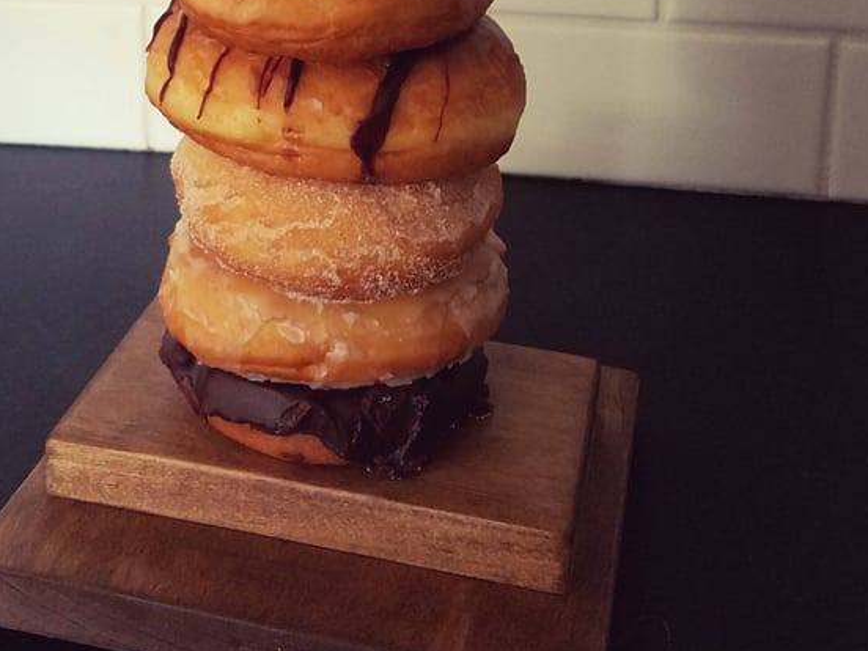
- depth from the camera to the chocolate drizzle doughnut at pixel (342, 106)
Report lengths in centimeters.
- 60.1 cm or so.
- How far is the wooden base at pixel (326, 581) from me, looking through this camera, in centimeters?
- Roughly 61.7 cm.
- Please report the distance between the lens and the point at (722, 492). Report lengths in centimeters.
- It's 68.2 cm away.
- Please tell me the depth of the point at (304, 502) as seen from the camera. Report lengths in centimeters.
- It's 62.9 cm away.
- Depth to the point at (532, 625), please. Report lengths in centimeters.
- I'd say 60.4 cm.
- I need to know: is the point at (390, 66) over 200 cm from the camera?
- No
